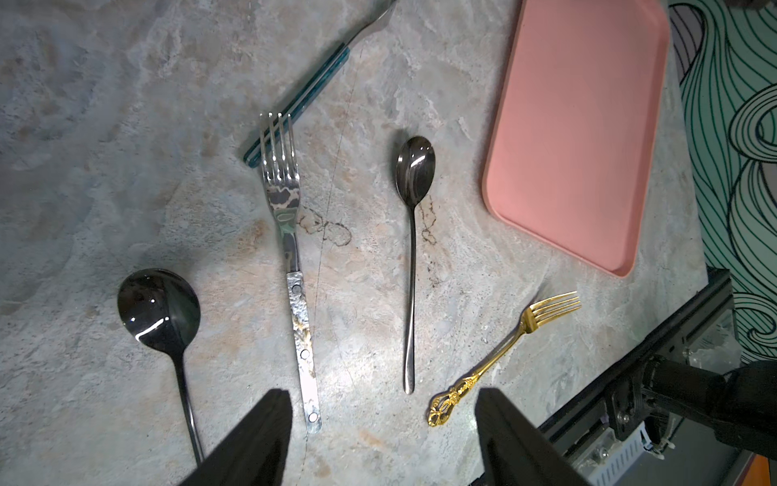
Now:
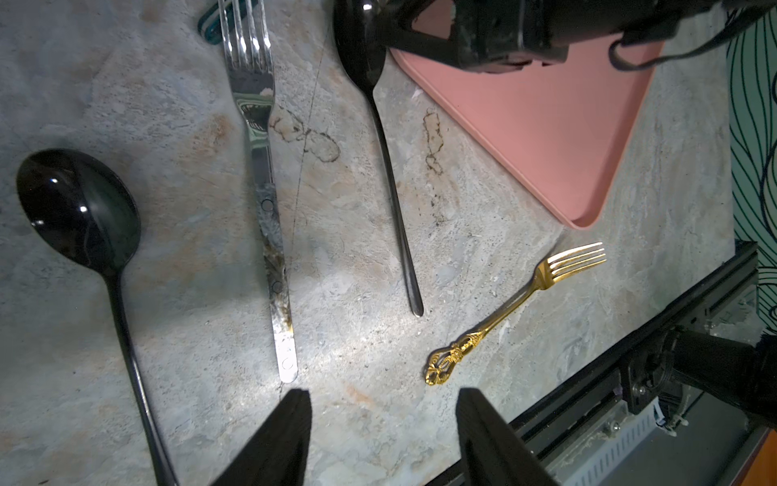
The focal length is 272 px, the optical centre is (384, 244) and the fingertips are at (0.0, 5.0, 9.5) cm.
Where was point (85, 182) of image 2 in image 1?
[170, 296]
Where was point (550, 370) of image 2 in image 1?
[539, 404]
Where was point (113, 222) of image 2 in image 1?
[183, 319]
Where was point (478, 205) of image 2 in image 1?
[467, 266]
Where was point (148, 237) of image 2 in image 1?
[204, 322]
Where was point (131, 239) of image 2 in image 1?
[193, 327]
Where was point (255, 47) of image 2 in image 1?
[285, 163]
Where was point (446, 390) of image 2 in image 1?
[446, 429]
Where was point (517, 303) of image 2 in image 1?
[507, 347]
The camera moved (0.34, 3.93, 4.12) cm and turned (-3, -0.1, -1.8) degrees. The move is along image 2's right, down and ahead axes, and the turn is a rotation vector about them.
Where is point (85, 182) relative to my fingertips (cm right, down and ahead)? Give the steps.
In image 1: (170, 296)
Lens distortion: small, but non-square pixels can throw off triangulation
Depth ~ 12.0 cm
Right of the camera = (x - centre x) * depth / focal length = (85 - 384) * 12.0 / 272 = -13.2 cm
Down from the camera = (y - centre y) * depth / focal length = (182 - 244) * 12.0 / 272 = -2.7 cm
Offset = (right, down, depth) - fingertips = (-13.2, -2.7, 12.0) - (0.0, 5.0, 9.5) = (-13.2, -7.7, 2.5) cm
If I closed now, would that point be between the fingertips? no
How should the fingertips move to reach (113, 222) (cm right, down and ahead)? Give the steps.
In image 1: (183, 319)
Lens distortion: small, but non-square pixels can throw off triangulation
Depth ~ 12.9 cm
Right of the camera = (x - centre x) * depth / focal length = (113 - 384) * 12.9 / 272 = -12.9 cm
Down from the camera = (y - centre y) * depth / focal length = (222 - 244) * 12.9 / 272 = -1.0 cm
Offset = (right, down, depth) - fingertips = (-12.9, -1.0, 12.9) - (0.0, 5.0, 9.5) = (-12.9, -6.0, 3.4) cm
If I closed now, would that point be between the fingertips? no
